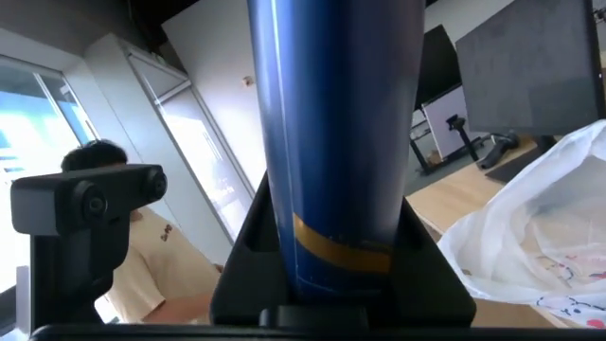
Quick one: the spot at (474, 266) nearer the lens than the spot at (456, 121)? Write 1 for yes and 0 for no.
Answer: 1
Which is farther from the spot the photo was taken from, the spot at (513, 169) or the spot at (562, 263)?
Answer: the spot at (513, 169)
camera to the spot at (571, 14) distance pls
Answer: 19.2 inches
From the camera, how far is the spot at (531, 287)?
Answer: 16.5 inches
I'd like the distance from the camera to the spot at (502, 57).
Answer: 28.6 inches
